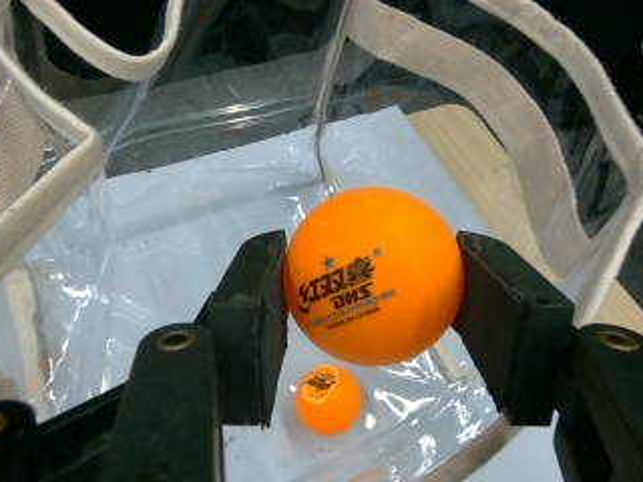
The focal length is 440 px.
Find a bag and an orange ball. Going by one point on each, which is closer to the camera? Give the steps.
Bag: pixel (155, 155), depth ≈ 36.2 cm
Orange ball: pixel (328, 400), depth ≈ 24.8 cm
Depths: 24.8 < 36.2
Closer to the camera: orange ball
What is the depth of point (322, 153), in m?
0.378
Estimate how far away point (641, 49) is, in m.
1.287
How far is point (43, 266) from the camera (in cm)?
30.0
